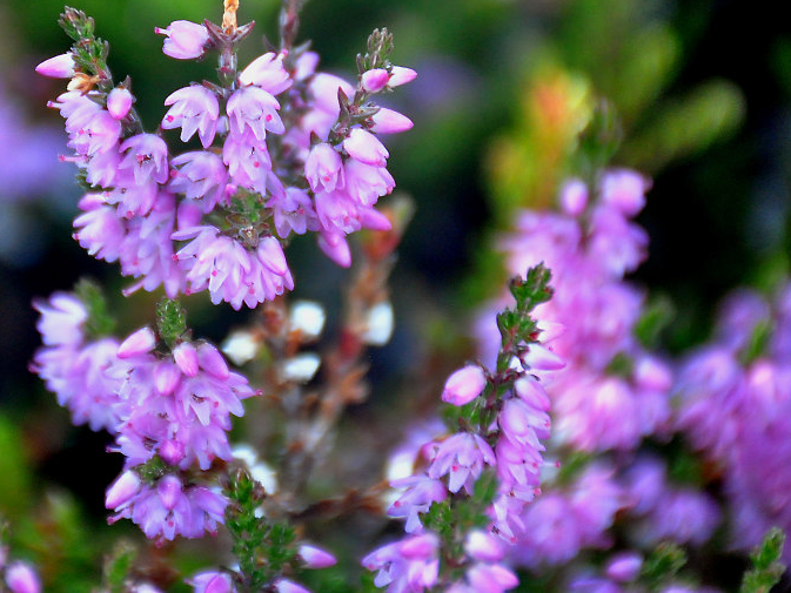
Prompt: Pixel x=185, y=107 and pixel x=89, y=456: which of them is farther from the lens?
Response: pixel x=89, y=456

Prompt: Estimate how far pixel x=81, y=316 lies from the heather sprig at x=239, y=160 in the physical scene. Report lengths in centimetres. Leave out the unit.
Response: 2.0

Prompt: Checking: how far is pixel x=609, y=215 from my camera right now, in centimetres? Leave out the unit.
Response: 10.1

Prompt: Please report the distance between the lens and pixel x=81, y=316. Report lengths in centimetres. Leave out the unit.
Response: 9.3

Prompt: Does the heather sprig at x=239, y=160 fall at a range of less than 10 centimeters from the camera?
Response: yes

